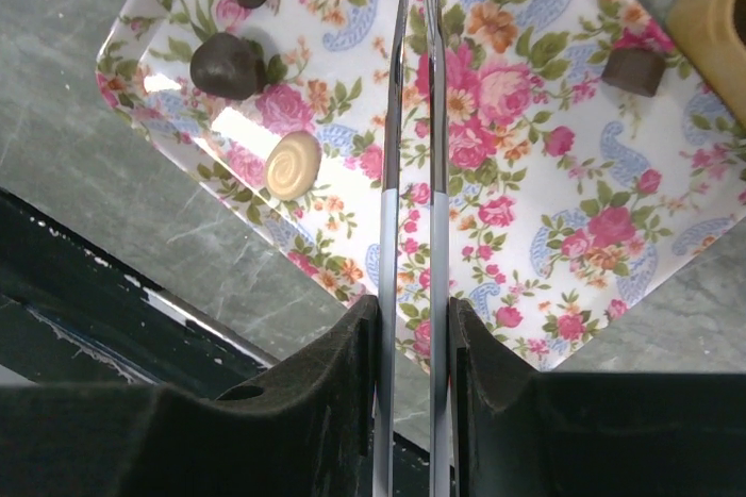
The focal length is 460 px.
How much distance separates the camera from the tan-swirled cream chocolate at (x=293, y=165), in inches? Maybe 9.6 in.
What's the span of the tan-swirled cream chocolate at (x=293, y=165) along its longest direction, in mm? Maybe 38 mm.
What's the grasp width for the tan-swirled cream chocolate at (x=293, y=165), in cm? I'd put it at 2.6 cm.
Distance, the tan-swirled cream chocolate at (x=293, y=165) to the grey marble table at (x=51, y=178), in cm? Roughly 15.8 cm in a straight line.
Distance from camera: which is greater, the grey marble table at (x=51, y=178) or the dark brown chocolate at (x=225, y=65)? The grey marble table, by depth.
